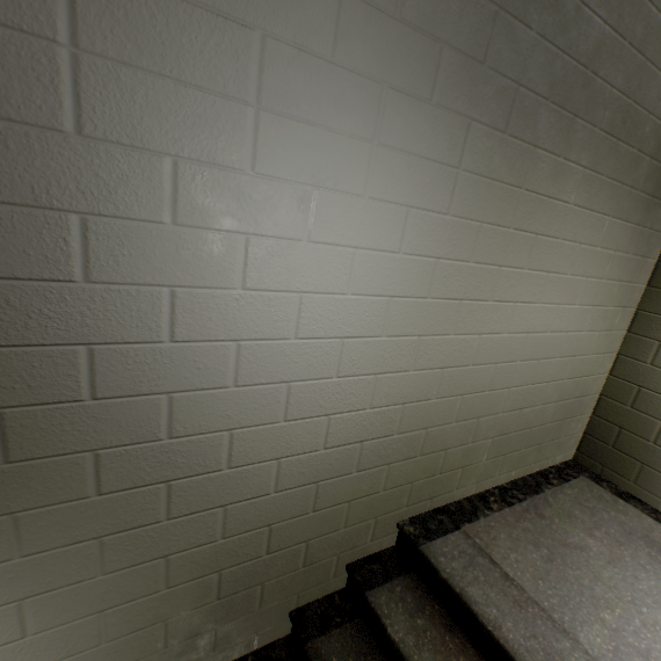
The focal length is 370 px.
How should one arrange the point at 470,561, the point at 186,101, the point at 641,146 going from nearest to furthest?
the point at 186,101 < the point at 470,561 < the point at 641,146

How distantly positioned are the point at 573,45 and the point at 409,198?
37.2 inches

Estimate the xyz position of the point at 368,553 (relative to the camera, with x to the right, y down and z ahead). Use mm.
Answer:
(206, 1215, 1963)

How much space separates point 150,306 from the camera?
1.05 metres

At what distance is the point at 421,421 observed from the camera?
181 centimetres

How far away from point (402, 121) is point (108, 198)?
0.91m

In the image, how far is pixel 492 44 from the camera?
1.31 metres

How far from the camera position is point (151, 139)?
0.93 meters

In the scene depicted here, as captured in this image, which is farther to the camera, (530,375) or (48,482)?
(530,375)

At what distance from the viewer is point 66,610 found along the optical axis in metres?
1.22

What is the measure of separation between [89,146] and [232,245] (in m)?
0.39

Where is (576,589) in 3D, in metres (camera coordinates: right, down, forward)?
(1.21, 1.27, 1.74)

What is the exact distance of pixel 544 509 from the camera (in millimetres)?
2274

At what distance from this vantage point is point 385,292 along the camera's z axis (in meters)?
1.44

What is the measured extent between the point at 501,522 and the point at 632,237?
6.14 ft

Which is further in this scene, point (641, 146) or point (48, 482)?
point (641, 146)

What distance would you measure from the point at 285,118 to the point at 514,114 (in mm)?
959

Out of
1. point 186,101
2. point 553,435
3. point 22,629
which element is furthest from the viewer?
point 553,435

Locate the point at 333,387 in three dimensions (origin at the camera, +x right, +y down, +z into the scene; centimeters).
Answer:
(1, 23, 146)

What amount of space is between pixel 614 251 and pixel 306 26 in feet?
6.89

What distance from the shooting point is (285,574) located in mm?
1692

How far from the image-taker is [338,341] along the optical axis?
1.40m

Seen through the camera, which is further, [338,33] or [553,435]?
[553,435]
